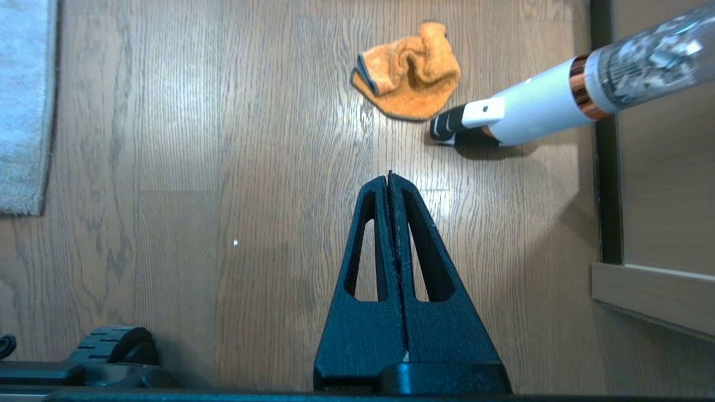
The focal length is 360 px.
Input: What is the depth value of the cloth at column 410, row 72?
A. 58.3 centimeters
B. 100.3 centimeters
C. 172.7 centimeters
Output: A.
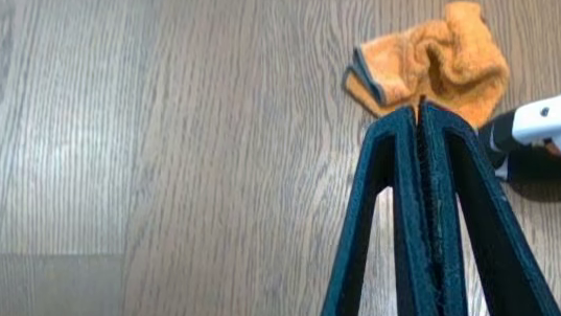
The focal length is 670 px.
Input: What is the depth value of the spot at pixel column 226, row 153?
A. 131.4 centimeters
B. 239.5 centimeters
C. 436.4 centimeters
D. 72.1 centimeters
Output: D.
